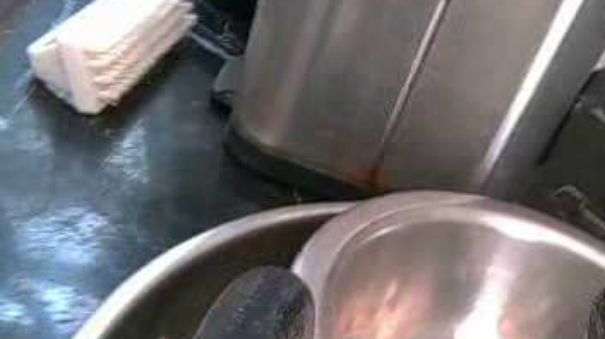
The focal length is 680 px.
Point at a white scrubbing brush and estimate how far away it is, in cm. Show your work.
Pixel: (95, 55)
Edge pixels: (95, 0), (144, 72)
Size in the image = sqrt((144 - 95)^2 + (72 - 0)^2) = 87 px
Real size: about 3.1 cm
Depth = focal length * real size / size in the image = 680 * 3.1 / 87 = 24.2 cm
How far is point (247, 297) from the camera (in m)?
0.085
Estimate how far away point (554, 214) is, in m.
0.287
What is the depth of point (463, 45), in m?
0.212
